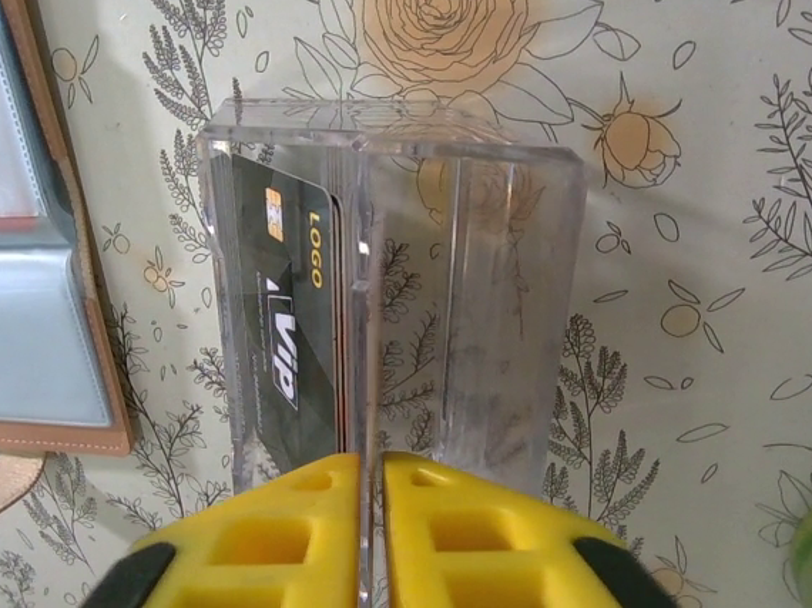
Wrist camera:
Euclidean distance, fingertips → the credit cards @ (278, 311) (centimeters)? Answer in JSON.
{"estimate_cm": 4.8}

